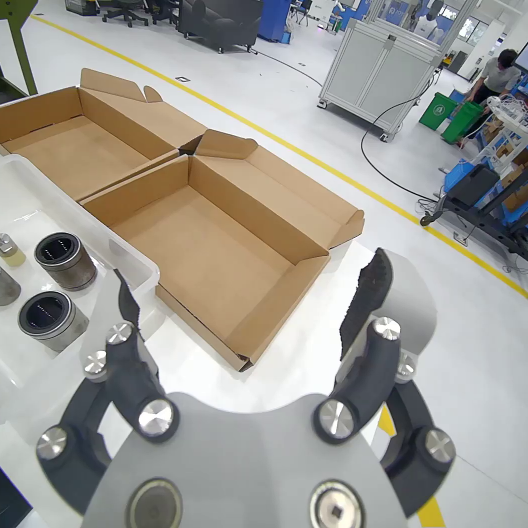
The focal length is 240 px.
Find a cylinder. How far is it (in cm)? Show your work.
Location: (59, 253)
Opposite edges: (45, 237), (89, 284)
Span in pixels = √((89 − 45)² + (284 − 237)²) = 64 px
Actual span ≈ 8.3 cm
Distance = focal length × actual span / span in pixels = 240 × 8.3 / 64 = 31.1 cm
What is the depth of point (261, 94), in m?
2.568
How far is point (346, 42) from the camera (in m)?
2.261
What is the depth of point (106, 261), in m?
0.362
